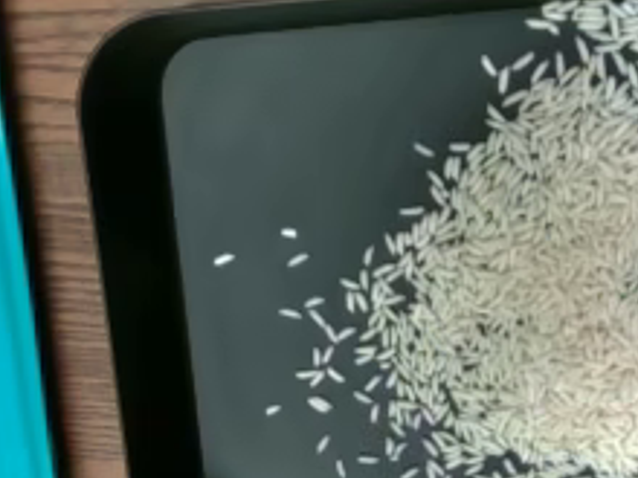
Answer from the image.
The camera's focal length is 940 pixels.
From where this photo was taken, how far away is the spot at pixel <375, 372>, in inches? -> 11 inches from the camera.
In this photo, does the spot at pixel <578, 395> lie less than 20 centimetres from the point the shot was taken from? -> No
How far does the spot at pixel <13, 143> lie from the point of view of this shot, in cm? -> I'd estimate 29 centimetres.
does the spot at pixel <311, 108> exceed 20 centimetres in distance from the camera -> Yes
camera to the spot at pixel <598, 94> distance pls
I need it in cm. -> Roughly 26 centimetres from the viewpoint.
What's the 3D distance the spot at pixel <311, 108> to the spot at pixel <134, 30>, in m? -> Just about 0.06 metres.
